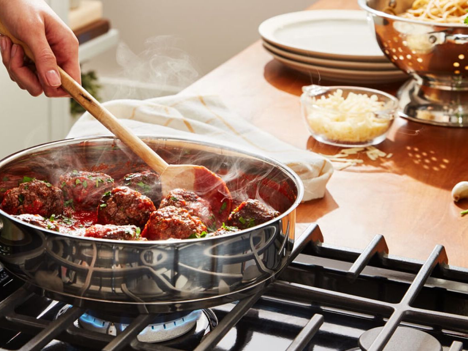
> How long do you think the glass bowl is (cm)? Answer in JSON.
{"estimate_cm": 11}
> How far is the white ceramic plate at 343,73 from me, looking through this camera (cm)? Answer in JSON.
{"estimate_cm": 178}
